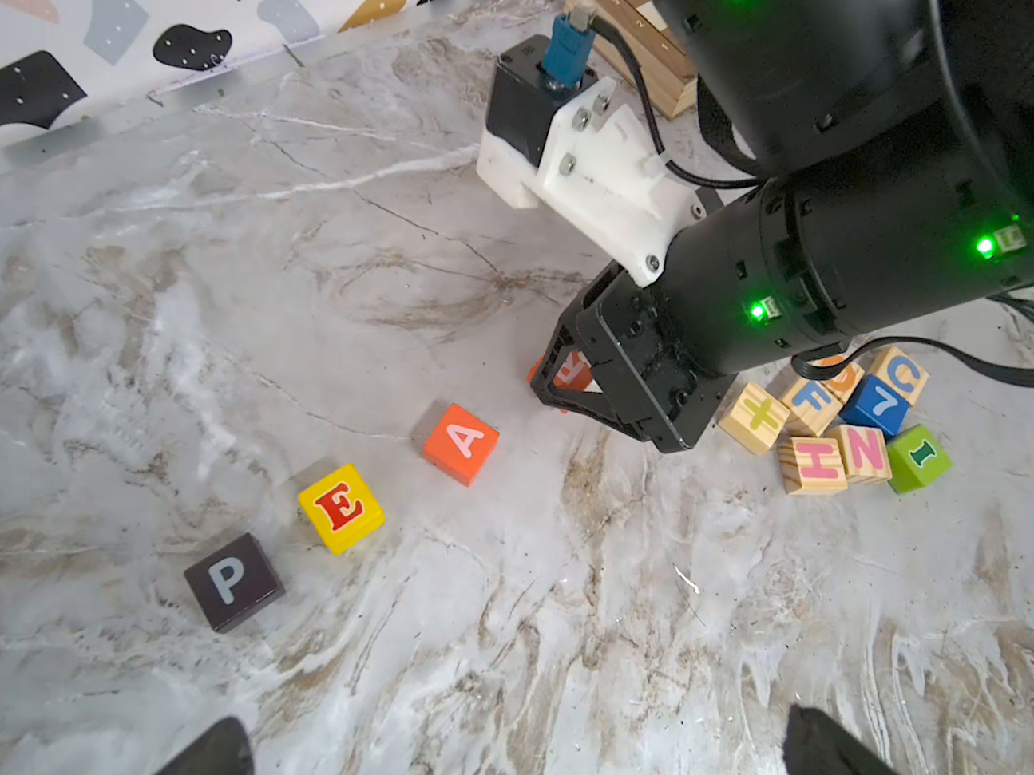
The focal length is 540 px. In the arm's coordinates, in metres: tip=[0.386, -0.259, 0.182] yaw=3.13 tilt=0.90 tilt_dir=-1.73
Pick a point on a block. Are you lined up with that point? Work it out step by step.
Block: at (342, 508)
Where the gripper would land if lowered vertically: (457, 713)
Offset right in the image ≈ -0.058 m
Offset up in the image ≈ 0.080 m
Image right, in the arm's axes = (cos(yaw), sin(yaw)) = (cos(3.13), sin(3.13)) = (-1.000, 0.012)
Image up, in the arm's axes = (-sin(yaw), cos(yaw)) = (-0.012, -1.000)
Move = offset right × image right + offset up × image up = -0.058 × (-1.000, 0.012) + 0.080 × (-0.012, -1.000) = (0.057, -0.081) m
Target = tip + move = (0.386, -0.259) + (0.057, -0.081) = (0.443, -0.340) m
Length of the move = √(0.057² + (-0.081)²) = 0.099 m
Lined up (within 0.02 m)? 0.099 ≥ 0.02, so no
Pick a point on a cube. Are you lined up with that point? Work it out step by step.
Cube: at (917, 459)
Where the gripper would land if lowered vertically: (457, 713)
Offset right in the image ≈ 0.266 m
Offset up in the image ≈ 0.124 m
Image right, in the arm's axes = (cos(yaw), sin(yaw)) = (cos(3.13), sin(3.13)) = (-1.000, 0.012)
Image up, in the arm's axes = (-sin(yaw), cos(yaw)) = (-0.012, -1.000)
Move = offset right × image right + offset up × image up = 0.266 × (-1.000, 0.012) + 0.124 × (-0.012, -1.000) = (-0.267, -0.121) m
Target = tip + move = (0.386, -0.259) + (-0.267, -0.121) = (0.119, -0.380) m
Length of the move = √((-0.267)² + (-0.121)²) = 0.293 m
Lined up (within 0.02 m)? 0.293 ≥ 0.02, so no
